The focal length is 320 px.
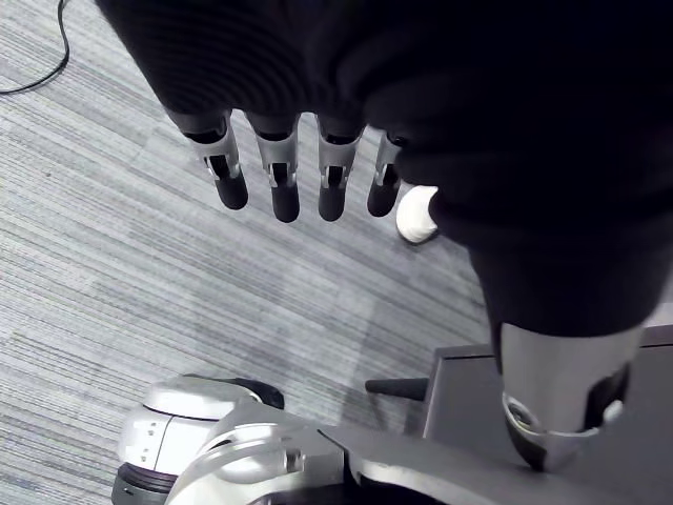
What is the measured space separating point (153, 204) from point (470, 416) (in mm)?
627

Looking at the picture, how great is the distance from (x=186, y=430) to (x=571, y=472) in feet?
0.953

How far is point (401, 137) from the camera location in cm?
6.0

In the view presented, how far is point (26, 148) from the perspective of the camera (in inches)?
21.31

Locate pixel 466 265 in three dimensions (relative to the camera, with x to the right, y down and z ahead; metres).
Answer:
(0.321, 0.006, 0.861)

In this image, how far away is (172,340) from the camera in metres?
0.566

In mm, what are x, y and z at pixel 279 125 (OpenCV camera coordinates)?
(-22, -44, 101)

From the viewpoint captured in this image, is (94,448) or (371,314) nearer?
(94,448)

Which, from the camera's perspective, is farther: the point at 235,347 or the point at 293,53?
the point at 235,347

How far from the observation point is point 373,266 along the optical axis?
755mm

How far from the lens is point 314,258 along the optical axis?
703mm

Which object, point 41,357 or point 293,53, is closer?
point 293,53

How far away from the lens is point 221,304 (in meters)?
0.609

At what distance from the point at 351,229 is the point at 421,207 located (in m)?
0.172

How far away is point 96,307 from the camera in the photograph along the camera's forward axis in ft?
1.751

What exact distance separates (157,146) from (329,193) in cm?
62.9

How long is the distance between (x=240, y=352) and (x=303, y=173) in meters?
0.417

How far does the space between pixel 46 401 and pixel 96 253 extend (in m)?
0.241

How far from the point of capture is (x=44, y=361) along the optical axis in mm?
491

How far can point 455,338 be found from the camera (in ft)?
2.598

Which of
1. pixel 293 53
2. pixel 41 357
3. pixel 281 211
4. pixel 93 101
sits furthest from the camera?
pixel 93 101

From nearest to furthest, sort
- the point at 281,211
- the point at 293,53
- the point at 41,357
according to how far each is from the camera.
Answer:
the point at 293,53
the point at 281,211
the point at 41,357

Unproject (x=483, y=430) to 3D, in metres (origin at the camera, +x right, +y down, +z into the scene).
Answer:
(0.138, 0.170, 0.325)
